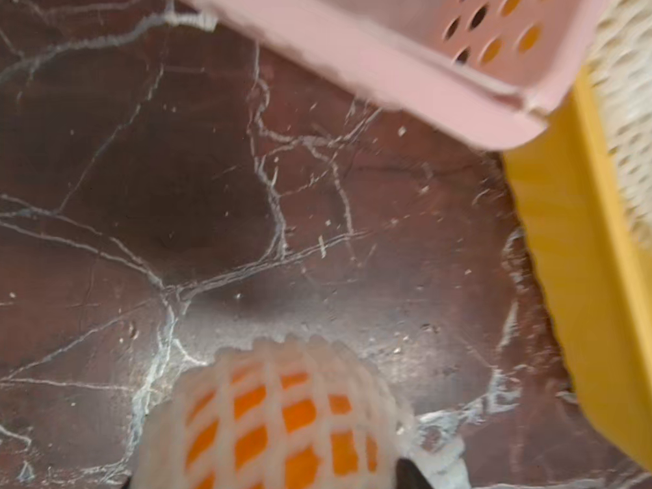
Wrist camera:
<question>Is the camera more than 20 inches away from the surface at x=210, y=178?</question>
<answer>no</answer>
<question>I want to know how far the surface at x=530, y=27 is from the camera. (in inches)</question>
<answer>5.1 inches</answer>
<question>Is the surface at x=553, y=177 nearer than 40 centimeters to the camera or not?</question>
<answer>yes</answer>
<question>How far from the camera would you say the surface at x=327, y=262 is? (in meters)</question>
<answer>0.196 meters</answer>
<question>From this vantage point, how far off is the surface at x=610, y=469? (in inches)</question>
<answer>10.3 inches</answer>
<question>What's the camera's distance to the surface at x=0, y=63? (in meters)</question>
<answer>0.146 meters</answer>
